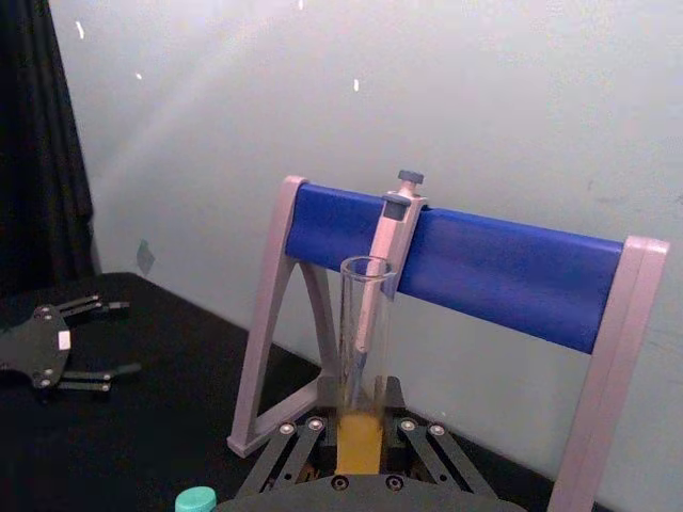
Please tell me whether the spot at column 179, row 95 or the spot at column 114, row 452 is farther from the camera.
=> spot at column 179, row 95
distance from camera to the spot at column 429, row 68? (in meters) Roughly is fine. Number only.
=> 0.40
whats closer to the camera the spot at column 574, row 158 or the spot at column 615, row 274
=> spot at column 615, row 274
